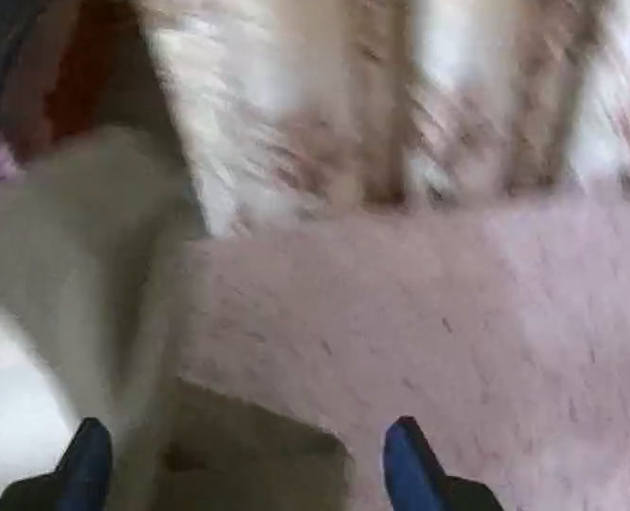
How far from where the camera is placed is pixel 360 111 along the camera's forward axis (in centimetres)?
27.7

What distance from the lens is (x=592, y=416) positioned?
0.22 meters

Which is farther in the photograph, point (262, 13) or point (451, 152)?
point (451, 152)

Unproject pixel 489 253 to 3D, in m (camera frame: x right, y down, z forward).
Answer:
(0.089, -0.002, 0.286)

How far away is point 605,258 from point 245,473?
8.46 inches

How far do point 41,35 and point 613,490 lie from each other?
141.4 cm

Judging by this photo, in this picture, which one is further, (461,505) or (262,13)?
(262,13)

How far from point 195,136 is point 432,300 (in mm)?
192

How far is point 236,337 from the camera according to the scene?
261 millimetres

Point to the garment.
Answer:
(242,502)

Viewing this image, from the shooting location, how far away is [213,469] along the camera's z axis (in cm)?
18.4

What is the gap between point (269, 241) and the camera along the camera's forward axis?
11.75 inches

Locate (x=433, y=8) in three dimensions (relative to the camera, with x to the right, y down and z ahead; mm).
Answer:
(56, -112, 244)

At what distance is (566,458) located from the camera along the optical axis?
21.2cm

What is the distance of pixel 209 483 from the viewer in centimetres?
17.9

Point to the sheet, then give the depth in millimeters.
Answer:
[525,370], 241 millimeters

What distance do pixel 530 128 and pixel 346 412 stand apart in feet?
0.65

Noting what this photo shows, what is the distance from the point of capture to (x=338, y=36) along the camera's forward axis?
24.3 centimetres

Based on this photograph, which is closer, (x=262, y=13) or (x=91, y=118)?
(x=262, y=13)
